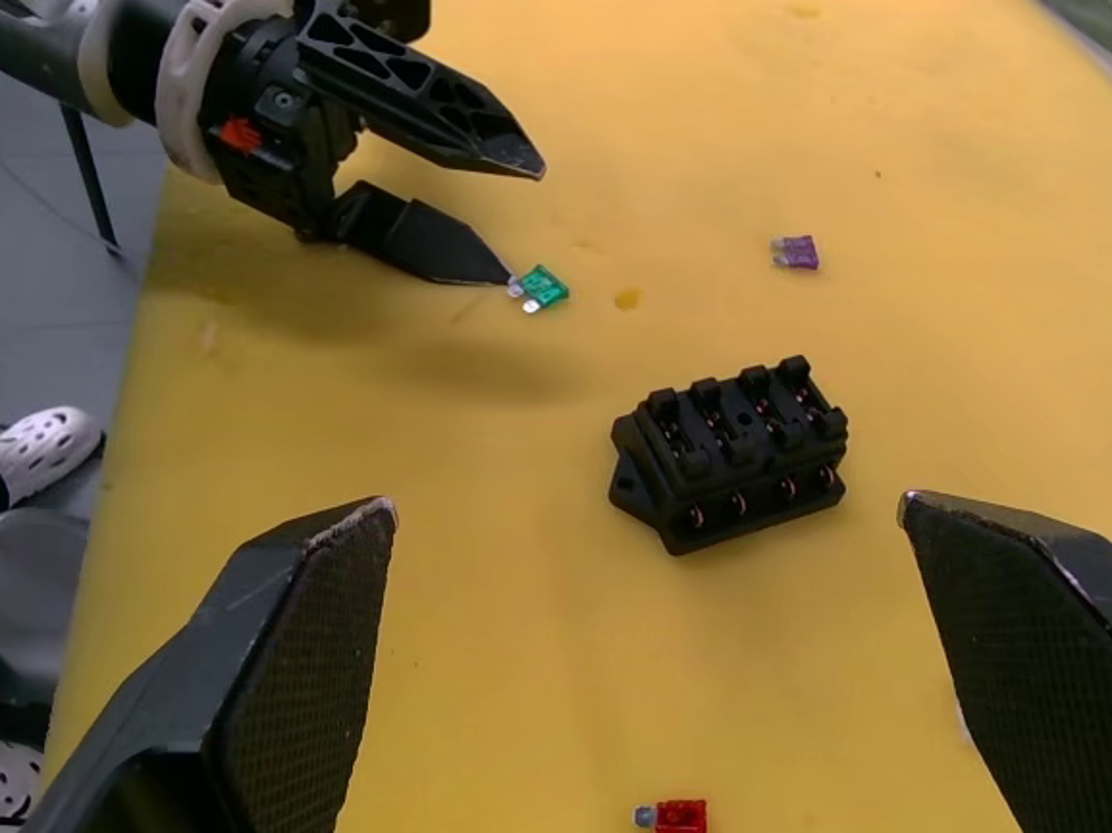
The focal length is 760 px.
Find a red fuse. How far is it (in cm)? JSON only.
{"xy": [675, 820], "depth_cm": 18.3}
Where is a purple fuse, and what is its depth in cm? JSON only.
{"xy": [796, 251], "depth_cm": 31.1}
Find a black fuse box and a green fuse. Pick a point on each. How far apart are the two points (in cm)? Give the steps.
Black fuse box: pixel (731, 457), depth ≈ 22.2 cm
Green fuse: pixel (542, 288), depth ≈ 28.9 cm
Offset across the image ≈ 8.8 cm
Depth offset = 28.9 − 22.2 = 6.7 cm
Total distance = √(offset across the image² + depth offset²) = √(8.8² + 6.7²) = 11.1 cm
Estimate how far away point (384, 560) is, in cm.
9.9
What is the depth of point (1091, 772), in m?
0.067
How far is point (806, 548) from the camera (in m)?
0.233
